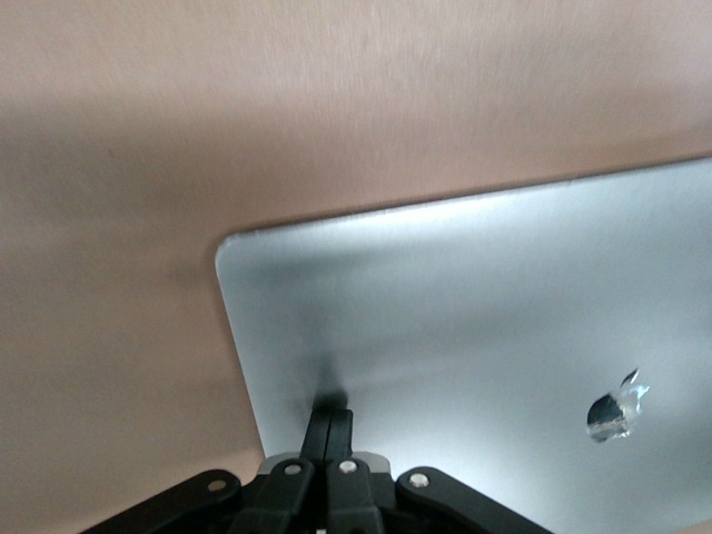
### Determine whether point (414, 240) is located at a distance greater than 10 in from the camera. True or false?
false

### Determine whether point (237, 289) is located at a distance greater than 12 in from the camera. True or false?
false

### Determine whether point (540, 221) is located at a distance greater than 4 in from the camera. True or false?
true

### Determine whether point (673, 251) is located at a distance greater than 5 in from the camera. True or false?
true

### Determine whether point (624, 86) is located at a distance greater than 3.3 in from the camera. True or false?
true

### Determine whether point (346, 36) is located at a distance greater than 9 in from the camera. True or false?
false

